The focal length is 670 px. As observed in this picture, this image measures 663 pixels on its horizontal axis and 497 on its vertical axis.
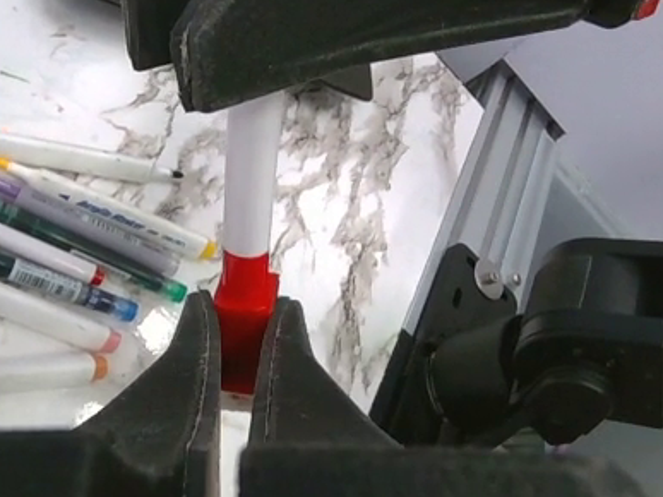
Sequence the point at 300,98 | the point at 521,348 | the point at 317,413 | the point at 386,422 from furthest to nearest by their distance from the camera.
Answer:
the point at 300,98 > the point at 386,422 > the point at 521,348 > the point at 317,413

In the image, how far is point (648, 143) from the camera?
0.605 metres

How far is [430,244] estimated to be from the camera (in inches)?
18.36

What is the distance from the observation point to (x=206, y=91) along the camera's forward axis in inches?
3.68

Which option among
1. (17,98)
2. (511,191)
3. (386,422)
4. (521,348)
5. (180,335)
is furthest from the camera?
(511,191)

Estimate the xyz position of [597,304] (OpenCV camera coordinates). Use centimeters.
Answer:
(12.2, 2.6, 32.0)

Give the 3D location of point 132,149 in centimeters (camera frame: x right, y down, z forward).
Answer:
(-10.1, -5.0, 33.3)

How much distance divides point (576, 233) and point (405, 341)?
0.843ft

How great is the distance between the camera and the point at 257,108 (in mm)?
107

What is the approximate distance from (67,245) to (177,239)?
5.5 centimetres

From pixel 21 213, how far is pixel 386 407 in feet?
0.739

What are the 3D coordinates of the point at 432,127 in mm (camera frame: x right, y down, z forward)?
(75, -91, 511)

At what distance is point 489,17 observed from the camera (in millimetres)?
118

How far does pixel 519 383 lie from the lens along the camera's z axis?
344 mm

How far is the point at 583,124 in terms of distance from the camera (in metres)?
0.615

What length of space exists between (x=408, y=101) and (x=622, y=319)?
25.0 centimetres

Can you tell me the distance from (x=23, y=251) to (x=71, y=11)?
0.450ft

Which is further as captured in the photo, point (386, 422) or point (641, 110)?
point (641, 110)

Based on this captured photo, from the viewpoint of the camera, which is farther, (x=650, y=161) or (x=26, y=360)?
(x=650, y=161)

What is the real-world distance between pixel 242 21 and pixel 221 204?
273mm

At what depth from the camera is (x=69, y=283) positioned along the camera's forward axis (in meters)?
0.281

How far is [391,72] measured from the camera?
1.639 ft

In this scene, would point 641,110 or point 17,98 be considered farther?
point 641,110
